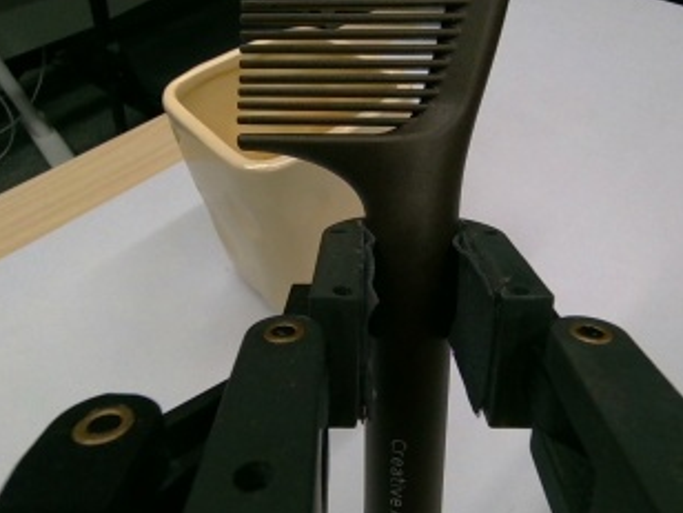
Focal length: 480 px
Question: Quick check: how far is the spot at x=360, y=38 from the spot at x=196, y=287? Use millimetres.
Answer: 208 mm

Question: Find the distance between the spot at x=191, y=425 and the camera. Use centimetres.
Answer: 7 cm

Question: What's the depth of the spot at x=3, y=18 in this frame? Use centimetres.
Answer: 127 cm

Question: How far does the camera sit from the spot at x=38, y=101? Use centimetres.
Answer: 163 cm

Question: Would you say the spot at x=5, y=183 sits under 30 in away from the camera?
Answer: no

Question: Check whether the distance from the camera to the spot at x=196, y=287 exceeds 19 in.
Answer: no

